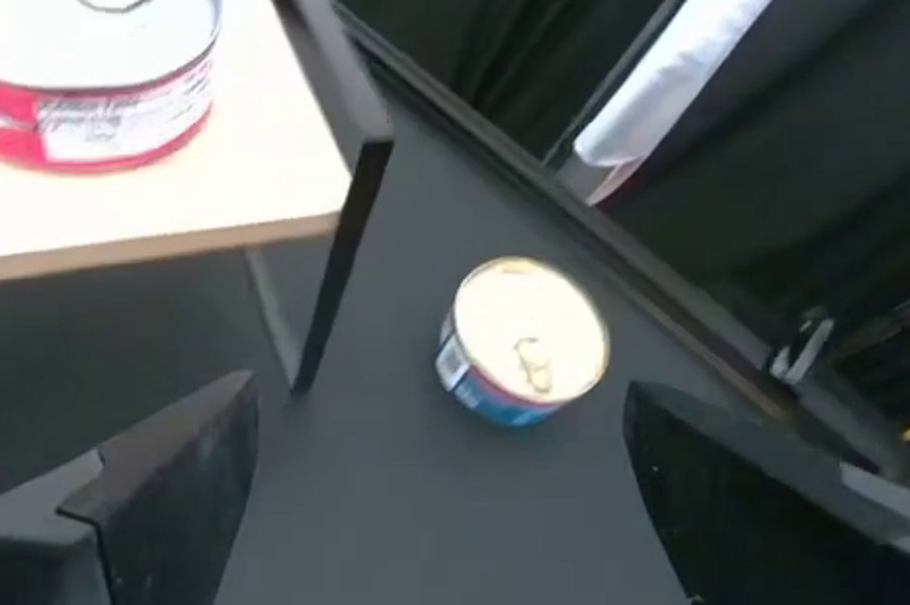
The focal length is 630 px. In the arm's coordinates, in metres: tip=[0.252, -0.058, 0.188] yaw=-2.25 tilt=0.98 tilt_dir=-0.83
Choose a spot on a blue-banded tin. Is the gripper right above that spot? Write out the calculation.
Blue-banded tin: pixel (524, 342)
Spot straight below the gripper: (312, 591)
Offset right in the picture ≈ 0.098 m
Offset up in the picture ≈ 0.119 m
Picture right, in the arm's axes = (cos(yaw), sin(yaw)) = (cos(-2.25), sin(-2.25)) = (-0.628, -0.778)
Picture up, in the arm's axes = (-sin(yaw), cos(yaw)) = (0.778, -0.628)
Move = offset right × picture right + offset up × picture up = 0.098 × (-0.628, -0.778) + 0.119 × (0.778, -0.628) = (0.031, -0.151) m
Goal = tip + move = (0.252, -0.058) + (0.031, -0.151) = (0.283, -0.209) m
Length of the move = √(0.031² + (-0.151)²) = 0.154 m
Lined up (within 0.02 m)? 0.154 ≥ 0.02, so no
